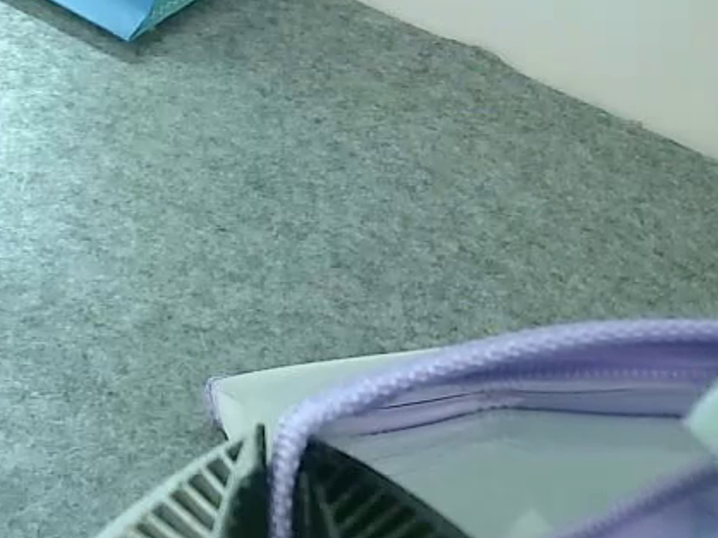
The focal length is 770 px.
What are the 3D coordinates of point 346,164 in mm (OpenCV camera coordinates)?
(-7, -56, 421)

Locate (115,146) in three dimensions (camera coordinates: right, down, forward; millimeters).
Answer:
(-122, -61, 391)

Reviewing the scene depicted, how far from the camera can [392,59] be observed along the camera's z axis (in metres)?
0.490

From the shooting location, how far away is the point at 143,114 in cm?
41.1

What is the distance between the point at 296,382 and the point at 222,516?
0.212 metres

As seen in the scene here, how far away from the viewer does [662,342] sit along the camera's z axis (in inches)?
5.92

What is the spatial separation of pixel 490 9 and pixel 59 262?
0.308 m

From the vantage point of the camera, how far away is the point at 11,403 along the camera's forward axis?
0.957 ft

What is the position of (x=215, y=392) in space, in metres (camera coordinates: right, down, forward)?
(-0.059, 0.051, 0.313)

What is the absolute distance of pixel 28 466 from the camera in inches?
10.91

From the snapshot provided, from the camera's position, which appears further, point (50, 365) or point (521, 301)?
point (521, 301)

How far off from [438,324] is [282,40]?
215 millimetres

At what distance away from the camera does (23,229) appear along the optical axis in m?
0.346

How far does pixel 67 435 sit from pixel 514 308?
0.213 metres

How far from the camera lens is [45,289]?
32.8 centimetres

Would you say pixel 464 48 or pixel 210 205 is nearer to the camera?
pixel 210 205

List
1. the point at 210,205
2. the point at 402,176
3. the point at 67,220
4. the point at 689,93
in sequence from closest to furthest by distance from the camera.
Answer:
the point at 67,220 → the point at 210,205 → the point at 402,176 → the point at 689,93

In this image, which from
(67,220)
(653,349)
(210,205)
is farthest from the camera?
(210,205)

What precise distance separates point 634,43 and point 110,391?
0.362 m

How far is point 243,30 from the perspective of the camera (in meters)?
0.476

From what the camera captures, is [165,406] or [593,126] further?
[593,126]

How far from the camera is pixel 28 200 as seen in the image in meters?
0.357

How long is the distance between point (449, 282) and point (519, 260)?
0.146 feet
